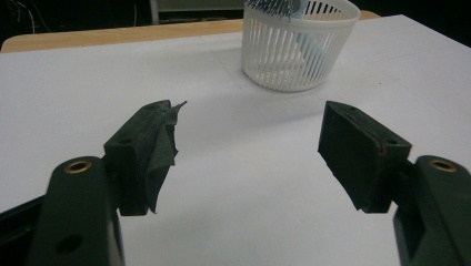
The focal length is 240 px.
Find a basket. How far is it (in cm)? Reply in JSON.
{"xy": [297, 47], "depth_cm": 26.3}
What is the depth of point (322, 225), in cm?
19.2
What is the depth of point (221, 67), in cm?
34.0
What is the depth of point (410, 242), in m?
0.067
